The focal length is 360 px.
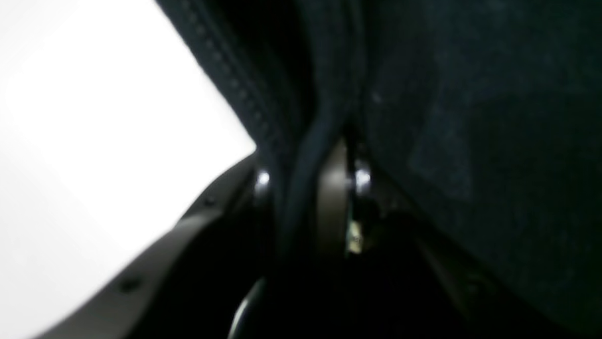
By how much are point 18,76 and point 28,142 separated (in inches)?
1.24

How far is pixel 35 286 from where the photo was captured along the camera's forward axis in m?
0.188

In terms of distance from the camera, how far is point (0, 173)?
18.4cm

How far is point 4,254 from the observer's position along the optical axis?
193 millimetres

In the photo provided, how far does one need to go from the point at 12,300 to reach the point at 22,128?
95mm

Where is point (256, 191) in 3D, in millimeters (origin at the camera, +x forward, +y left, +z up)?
(90, 11, -5)

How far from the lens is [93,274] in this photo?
0.173 meters

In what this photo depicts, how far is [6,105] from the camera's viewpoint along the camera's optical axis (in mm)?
175

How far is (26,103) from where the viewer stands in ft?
0.560

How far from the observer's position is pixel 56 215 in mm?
174

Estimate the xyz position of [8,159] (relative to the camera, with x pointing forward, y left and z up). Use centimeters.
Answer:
(18.0, 14.5, 0.5)

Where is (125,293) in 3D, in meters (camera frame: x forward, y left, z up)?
(0.060, 0.028, -0.020)

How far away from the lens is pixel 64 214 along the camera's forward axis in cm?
17.2

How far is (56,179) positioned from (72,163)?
0.043 ft

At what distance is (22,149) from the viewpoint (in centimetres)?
17.5

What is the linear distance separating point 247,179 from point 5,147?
159mm
